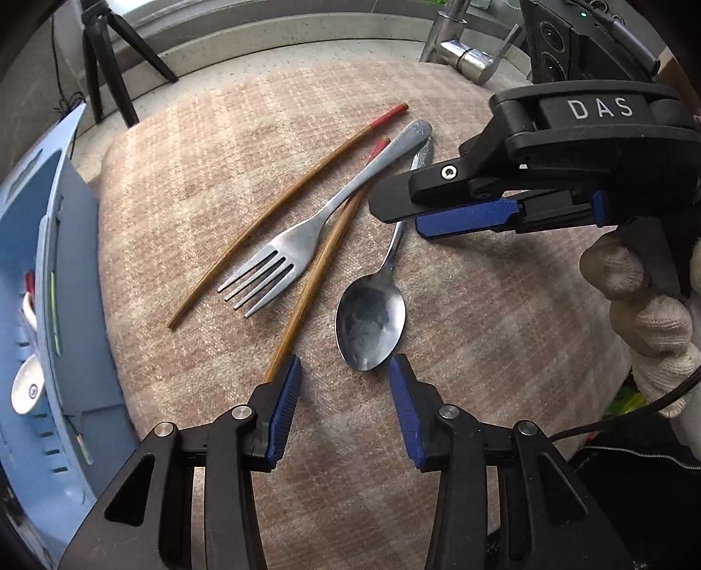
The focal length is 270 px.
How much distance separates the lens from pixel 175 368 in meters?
0.114

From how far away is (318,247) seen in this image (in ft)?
0.457

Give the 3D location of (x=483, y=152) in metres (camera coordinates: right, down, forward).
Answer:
(0.040, -0.040, 0.063)

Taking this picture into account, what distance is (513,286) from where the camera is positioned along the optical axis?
148mm

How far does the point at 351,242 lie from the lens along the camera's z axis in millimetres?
142

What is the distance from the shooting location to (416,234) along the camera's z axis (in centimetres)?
14.8

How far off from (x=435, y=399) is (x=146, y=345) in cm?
14.1

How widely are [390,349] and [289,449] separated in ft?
0.231

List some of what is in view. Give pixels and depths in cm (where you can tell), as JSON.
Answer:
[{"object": "blue rack", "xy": [57, 263]}, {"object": "fork", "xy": [281, 259], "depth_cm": 13.4}, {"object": "spoon", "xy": [371, 327], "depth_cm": 13.0}, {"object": "cloth", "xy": [482, 329], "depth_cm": 14.0}]

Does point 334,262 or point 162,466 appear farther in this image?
point 334,262

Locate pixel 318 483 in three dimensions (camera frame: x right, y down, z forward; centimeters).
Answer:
(-1.4, 9.7, 11.0)

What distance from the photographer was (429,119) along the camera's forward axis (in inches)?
6.80

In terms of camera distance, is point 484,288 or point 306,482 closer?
point 306,482

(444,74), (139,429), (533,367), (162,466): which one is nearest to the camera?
(162,466)

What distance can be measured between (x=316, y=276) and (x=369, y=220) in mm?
44

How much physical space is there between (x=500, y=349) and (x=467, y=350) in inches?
0.97

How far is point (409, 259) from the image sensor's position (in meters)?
0.143

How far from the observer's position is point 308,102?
16.5cm
